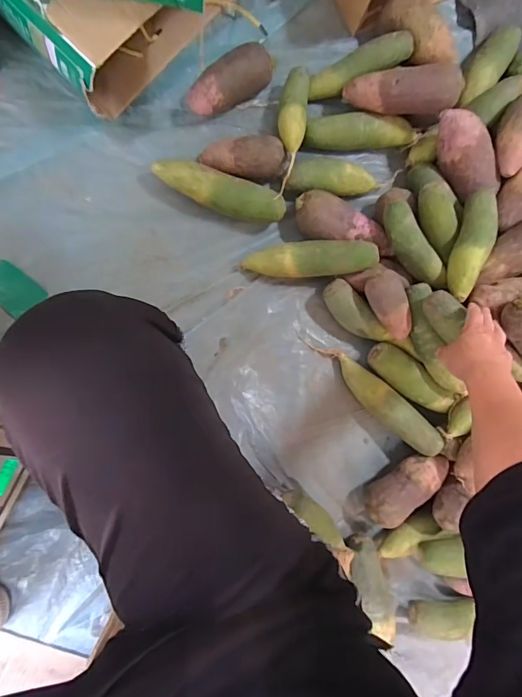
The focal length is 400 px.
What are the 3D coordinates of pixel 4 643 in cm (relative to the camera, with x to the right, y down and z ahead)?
(-39.7, 45.5, 62.6)

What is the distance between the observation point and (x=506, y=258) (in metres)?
0.652

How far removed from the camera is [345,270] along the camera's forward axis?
66.1 cm

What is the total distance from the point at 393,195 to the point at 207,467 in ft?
1.820

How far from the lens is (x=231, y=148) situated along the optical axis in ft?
2.139

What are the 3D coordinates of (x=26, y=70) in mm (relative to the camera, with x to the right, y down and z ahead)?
(-377, -447, 651)

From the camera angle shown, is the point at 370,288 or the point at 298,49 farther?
the point at 298,49

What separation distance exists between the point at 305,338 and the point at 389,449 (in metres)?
0.252

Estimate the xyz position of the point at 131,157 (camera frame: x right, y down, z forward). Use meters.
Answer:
(-0.214, -0.316, 0.670)

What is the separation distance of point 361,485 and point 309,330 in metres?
0.291

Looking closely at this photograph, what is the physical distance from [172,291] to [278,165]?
0.270 meters

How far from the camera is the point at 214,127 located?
70.2cm

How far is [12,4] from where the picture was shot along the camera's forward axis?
21.66 inches

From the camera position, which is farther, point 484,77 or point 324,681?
point 484,77

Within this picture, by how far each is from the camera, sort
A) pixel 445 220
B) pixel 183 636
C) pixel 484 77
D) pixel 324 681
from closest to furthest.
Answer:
pixel 324 681, pixel 183 636, pixel 445 220, pixel 484 77

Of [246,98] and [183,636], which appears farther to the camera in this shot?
[246,98]

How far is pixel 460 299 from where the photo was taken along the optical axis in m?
0.636

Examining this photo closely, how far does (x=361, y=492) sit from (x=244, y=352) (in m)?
0.324

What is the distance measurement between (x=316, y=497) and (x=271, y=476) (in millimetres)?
88

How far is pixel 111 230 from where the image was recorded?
66.4 centimetres

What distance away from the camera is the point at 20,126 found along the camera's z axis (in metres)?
0.639

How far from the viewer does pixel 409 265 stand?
670 mm

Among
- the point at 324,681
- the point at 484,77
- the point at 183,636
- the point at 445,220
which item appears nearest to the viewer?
the point at 324,681
